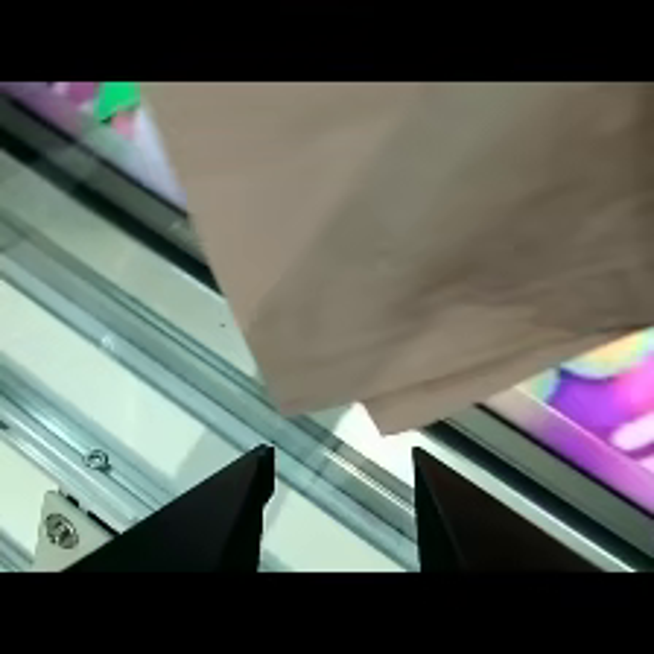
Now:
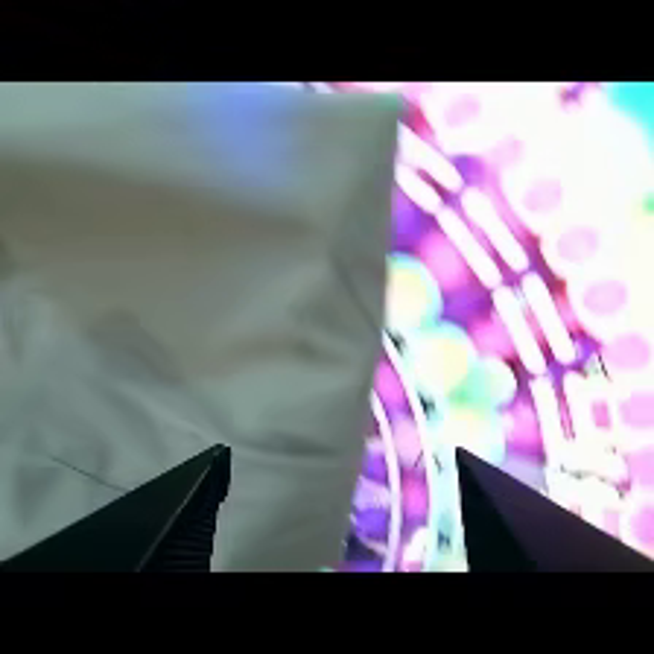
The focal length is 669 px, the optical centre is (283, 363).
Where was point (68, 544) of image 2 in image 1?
on the gripper
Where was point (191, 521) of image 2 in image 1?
on the gripper
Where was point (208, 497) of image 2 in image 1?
on the gripper
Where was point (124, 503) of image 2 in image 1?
on the gripper
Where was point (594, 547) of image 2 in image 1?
on the gripper
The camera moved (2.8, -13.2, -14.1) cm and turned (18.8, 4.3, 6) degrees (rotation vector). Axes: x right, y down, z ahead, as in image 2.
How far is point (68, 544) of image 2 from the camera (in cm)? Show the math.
Match in image 1: it moves with the camera, so can't triangulate
Depth ≈ 11.2 cm
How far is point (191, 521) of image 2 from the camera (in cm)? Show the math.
Match in image 1: it moves with the camera, so can't triangulate
Depth ≈ 13.8 cm
